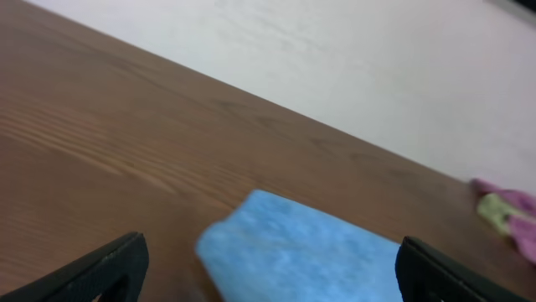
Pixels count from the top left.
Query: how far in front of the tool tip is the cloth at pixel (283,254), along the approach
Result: Around 14cm
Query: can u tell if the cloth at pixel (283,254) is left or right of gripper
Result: Right
